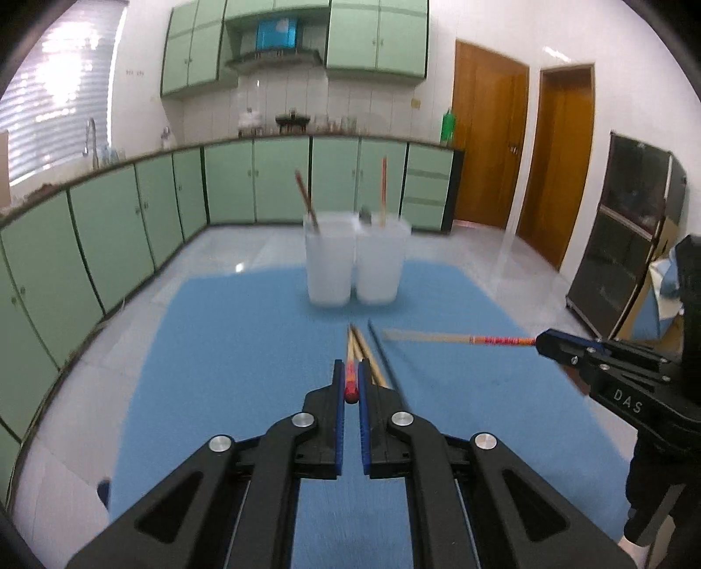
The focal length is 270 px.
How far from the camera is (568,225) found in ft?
5.70

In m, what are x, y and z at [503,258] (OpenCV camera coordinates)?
(1.245, -0.330, 1.922)

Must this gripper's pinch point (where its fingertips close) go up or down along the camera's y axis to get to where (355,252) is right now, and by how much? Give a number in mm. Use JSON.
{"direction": "up", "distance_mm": 98}

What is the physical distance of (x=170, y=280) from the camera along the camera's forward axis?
53.71 inches

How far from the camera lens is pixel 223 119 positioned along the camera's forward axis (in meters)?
1.96

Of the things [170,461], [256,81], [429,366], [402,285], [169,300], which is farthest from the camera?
[256,81]

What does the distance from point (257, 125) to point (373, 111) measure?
3.353ft

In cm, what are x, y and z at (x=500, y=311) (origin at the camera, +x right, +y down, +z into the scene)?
(26.7, 2.4, 42.7)

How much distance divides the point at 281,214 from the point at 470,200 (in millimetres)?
1857

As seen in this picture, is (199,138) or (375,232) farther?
(199,138)

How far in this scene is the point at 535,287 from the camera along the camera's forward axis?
1559 mm

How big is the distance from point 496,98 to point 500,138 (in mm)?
436

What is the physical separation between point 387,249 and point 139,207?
1.52 m

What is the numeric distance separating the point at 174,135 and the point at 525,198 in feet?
11.82

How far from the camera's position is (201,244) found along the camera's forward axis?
70.30 inches

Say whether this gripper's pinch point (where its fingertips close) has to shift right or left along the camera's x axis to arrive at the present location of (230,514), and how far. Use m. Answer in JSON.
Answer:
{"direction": "left", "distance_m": 0.029}

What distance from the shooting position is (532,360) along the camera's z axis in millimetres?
328

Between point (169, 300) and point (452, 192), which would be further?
point (452, 192)

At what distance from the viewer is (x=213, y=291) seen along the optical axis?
0.42 metres

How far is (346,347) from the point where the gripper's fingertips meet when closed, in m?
0.21

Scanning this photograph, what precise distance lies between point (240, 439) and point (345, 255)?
0.868 feet

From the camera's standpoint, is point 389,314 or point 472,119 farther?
point 472,119

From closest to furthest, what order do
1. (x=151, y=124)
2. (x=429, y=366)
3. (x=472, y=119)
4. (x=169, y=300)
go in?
(x=429, y=366), (x=169, y=300), (x=151, y=124), (x=472, y=119)

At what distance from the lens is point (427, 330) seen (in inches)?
14.85

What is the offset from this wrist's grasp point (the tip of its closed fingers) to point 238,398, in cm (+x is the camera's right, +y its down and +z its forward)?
(-12.1, 7.4, 13.1)

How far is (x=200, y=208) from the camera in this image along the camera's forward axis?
6.174 feet

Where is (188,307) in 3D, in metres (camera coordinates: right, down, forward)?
(-0.266, 0.014, 0.384)
